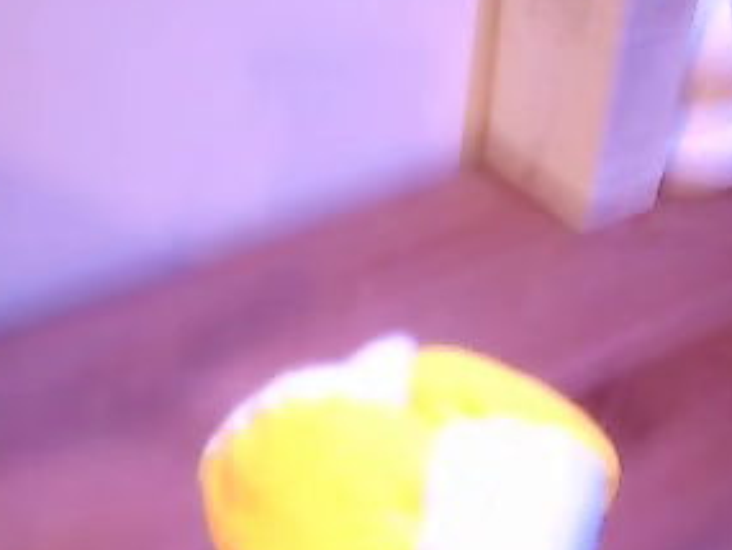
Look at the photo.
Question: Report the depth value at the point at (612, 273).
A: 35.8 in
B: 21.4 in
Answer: B

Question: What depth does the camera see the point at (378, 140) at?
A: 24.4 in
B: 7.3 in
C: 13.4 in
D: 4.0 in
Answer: A

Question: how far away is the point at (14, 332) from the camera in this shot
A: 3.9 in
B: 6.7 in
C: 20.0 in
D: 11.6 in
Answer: C

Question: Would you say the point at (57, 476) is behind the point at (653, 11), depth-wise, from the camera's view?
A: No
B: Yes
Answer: A

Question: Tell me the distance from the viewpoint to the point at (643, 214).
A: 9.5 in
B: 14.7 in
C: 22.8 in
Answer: C

